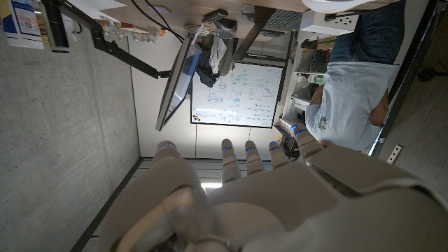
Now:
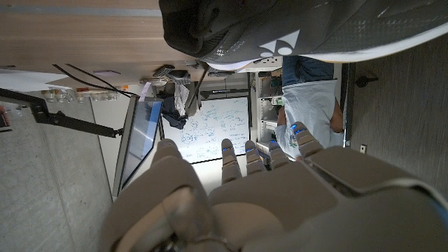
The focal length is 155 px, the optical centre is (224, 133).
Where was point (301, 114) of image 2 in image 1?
[341, 96]
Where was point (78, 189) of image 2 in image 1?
[113, 122]
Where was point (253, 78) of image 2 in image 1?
[293, 48]
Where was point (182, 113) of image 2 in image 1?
[215, 71]
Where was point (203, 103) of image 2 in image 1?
[236, 65]
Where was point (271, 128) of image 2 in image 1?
[299, 107]
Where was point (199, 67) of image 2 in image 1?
[251, 19]
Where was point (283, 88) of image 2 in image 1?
[330, 64]
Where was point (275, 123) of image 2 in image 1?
[306, 102]
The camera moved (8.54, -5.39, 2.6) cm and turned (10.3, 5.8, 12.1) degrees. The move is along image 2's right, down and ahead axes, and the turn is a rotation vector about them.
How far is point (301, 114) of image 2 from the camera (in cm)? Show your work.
Same point in image 1: (341, 96)
Lens distortion: small
Corrected for the turn = (341, 96) rotated by (-10.3, -5.8, -12.1) degrees = (308, 106)
Shift in y = 106 - 114 = -8 px, too small to triangulate
Depth ≈ 128.4 cm
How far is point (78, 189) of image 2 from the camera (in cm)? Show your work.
Same point in image 1: (113, 122)
Lens distortion: small, but non-square pixels can throw off triangulation
Depth ≈ 155.5 cm
